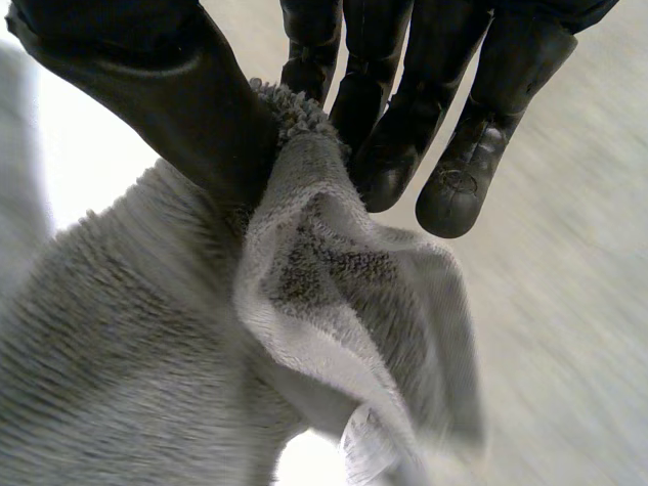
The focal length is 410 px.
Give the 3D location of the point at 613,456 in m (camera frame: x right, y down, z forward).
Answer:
(0.360, 0.266, 0.504)

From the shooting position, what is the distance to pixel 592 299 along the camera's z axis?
522mm

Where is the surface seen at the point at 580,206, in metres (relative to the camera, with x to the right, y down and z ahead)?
(0.341, -0.049, 0.534)

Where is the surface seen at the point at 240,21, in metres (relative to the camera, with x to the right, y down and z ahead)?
(-0.159, -0.420, 0.755)

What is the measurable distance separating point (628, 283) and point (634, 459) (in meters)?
0.21

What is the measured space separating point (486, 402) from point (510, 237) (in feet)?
0.76

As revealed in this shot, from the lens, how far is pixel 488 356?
56.3 cm

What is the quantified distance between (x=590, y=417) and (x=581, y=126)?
381 mm

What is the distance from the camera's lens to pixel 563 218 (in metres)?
0.54

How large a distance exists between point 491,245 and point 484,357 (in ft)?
0.52

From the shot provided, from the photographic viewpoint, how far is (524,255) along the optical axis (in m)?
0.56

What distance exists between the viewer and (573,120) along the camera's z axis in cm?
54.4

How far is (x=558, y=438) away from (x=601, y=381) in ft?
0.31

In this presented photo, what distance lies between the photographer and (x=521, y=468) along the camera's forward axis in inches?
21.23

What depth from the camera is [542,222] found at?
55.0cm

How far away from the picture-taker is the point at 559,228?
54.2cm

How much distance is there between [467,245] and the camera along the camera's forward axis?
22.97 inches

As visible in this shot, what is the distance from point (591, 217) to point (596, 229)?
0.68 inches
